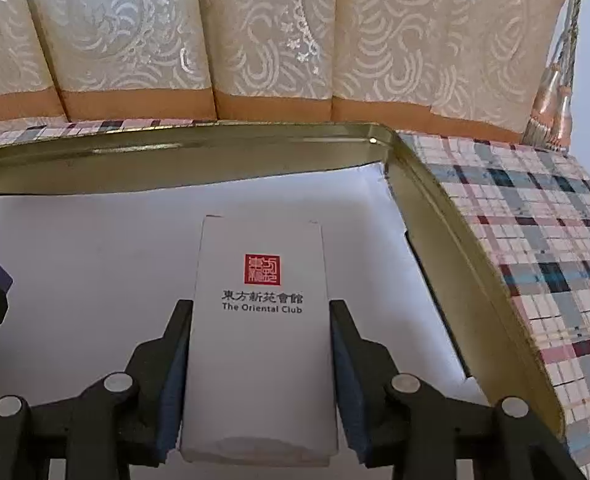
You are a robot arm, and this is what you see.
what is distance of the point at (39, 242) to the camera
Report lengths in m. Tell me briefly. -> The point at (39, 242) lies at roughly 0.182 meters from the camera.
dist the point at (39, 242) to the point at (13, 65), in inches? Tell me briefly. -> From the point at (39, 242) to the point at (13, 65) it is 7.9 inches.
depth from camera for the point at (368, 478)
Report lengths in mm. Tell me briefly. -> The point at (368, 478) has a depth from the camera of 121 millimeters.
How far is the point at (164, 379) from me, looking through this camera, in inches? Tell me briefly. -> Measured from the camera, the point at (164, 379) is 3.1 inches away.
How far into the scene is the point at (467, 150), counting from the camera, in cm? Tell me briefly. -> From the viewpoint of this photo, the point at (467, 150) is 30.7 centimeters away.
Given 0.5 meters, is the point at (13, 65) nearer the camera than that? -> Yes.
